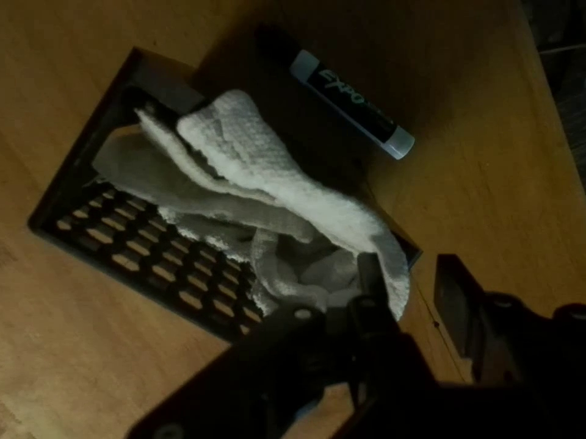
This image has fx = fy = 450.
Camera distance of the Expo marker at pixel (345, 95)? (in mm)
approx. 279 millimeters
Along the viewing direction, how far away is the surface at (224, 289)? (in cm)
approx. 22.6 centimeters
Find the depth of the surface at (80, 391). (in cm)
approx. 34.4 centimeters
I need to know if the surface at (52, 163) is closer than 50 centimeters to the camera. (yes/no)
yes
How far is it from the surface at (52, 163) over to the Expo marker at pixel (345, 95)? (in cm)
approx. 19.1 centimeters
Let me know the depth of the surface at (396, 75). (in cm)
approx. 29.4 centimeters
